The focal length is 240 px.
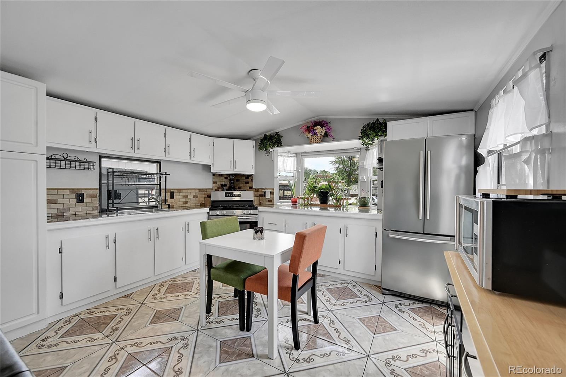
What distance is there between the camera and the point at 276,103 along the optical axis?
3.42 m

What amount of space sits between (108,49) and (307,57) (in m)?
1.60

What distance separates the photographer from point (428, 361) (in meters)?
1.82

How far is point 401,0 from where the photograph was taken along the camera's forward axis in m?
1.42

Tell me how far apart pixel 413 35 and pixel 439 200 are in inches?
65.6

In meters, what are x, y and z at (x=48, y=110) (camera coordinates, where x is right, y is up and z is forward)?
(-2.27, 0.76, 2.37)

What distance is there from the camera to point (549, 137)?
4.50 ft

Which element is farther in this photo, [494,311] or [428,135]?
[428,135]

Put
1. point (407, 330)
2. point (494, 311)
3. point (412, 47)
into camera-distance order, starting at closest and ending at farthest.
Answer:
point (494, 311) → point (412, 47) → point (407, 330)

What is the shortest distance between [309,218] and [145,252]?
7.31 ft

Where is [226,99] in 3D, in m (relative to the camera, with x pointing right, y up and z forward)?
(-0.70, 1.11, 3.02)

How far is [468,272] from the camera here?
115cm

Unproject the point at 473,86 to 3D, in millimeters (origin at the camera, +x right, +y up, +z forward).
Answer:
(1868, 997, 2391)

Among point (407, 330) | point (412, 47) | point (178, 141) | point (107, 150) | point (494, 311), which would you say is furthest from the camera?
point (178, 141)

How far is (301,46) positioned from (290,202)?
10.2 ft

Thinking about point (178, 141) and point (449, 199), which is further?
point (178, 141)

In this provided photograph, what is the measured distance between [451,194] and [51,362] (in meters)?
3.72

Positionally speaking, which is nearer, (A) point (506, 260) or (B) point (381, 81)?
(A) point (506, 260)

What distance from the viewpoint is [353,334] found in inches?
84.4

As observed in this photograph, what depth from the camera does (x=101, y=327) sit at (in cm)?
220

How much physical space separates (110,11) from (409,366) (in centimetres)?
315

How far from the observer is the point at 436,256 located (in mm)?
2621

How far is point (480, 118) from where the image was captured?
2699mm
